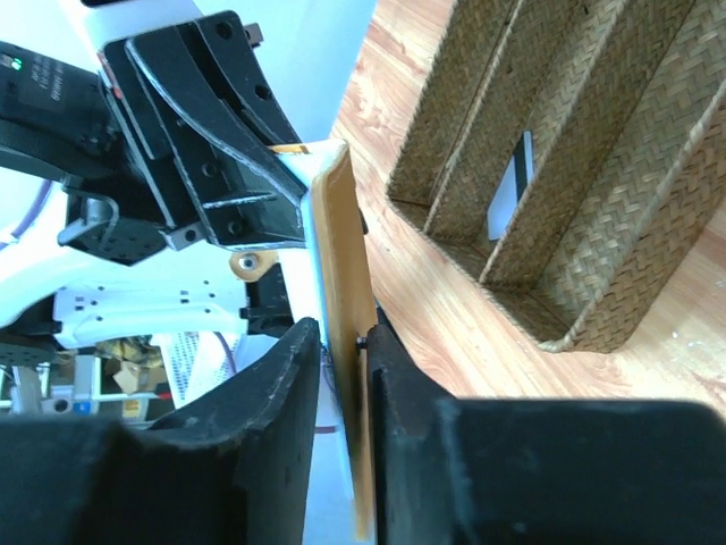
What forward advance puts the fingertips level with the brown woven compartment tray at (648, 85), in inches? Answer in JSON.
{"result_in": 8.8}
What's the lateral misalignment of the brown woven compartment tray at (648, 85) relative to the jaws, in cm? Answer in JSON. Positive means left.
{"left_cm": -20.0}
